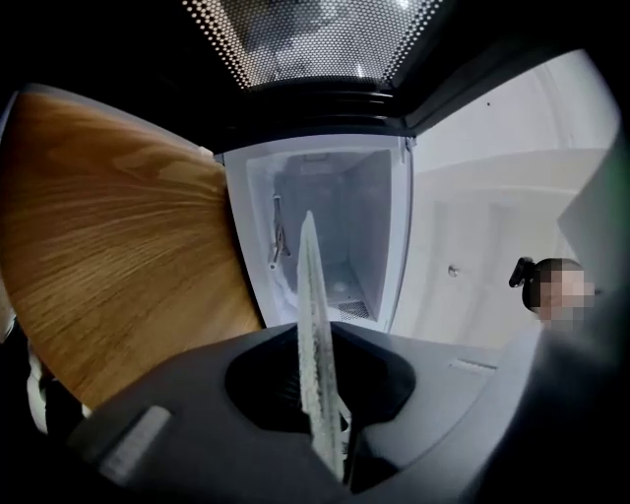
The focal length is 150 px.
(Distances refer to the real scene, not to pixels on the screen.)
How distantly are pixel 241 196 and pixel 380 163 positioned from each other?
7.54 inches

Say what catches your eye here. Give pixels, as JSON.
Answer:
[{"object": "plate", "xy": [312, 344]}]

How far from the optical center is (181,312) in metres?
0.101

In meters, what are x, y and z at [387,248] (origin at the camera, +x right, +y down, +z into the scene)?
(0.104, -0.001, 0.202)

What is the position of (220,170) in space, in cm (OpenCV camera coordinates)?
(-12.8, -10.6, 16.6)

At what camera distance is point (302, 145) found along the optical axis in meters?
0.147

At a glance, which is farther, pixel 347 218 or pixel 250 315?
pixel 347 218

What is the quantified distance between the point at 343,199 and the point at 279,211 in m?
0.195

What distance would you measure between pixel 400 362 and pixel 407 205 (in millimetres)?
182

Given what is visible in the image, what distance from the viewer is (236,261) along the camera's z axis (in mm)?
210

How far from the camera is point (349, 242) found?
0.452m

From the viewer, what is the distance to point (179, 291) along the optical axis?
0.104 metres

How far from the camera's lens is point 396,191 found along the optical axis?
167mm

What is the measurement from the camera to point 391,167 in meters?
0.157

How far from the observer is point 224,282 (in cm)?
17.6

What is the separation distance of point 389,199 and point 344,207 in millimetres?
254

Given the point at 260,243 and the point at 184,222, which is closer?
the point at 184,222

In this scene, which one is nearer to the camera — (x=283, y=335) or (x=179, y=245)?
(x=283, y=335)
